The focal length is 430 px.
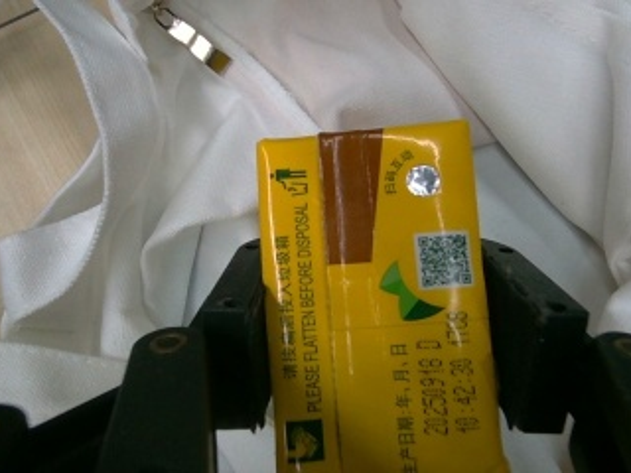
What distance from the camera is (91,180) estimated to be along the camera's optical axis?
5.58 inches

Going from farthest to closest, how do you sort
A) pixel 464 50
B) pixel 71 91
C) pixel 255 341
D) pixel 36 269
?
pixel 71 91, pixel 464 50, pixel 36 269, pixel 255 341

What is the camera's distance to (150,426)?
49 millimetres

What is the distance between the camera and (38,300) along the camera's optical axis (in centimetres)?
12.8

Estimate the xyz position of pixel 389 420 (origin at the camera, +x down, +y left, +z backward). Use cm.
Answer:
(3.0, -1.2, -7.0)

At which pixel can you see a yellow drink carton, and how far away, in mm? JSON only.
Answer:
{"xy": [377, 296], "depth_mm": 70}

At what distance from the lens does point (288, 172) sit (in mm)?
75

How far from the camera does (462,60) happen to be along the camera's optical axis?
0.17 m

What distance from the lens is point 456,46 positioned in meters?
0.17

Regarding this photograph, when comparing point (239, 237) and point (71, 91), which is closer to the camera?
point (239, 237)

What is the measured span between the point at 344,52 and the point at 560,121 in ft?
0.29

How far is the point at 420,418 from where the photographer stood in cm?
7.0

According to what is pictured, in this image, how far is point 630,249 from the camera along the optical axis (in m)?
0.14

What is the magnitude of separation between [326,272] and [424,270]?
1.6 cm

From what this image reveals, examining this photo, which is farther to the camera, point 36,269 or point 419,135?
point 36,269

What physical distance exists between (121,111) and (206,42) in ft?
0.20

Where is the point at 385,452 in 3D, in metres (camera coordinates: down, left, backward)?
(0.036, -0.012, -0.070)

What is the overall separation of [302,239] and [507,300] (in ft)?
0.12
